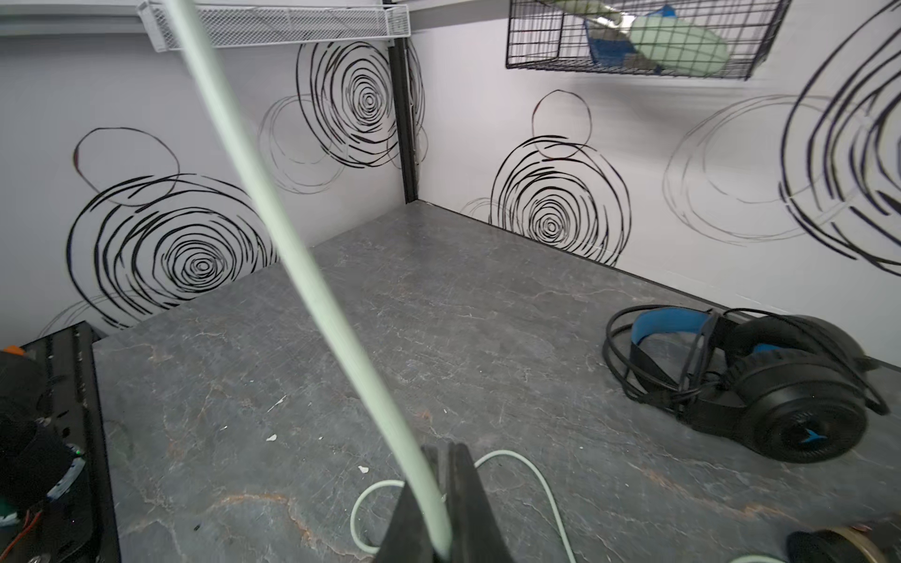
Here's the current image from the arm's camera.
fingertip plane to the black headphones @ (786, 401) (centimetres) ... 13.5
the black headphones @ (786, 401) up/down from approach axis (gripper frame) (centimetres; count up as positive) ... -12.5
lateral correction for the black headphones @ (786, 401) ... right
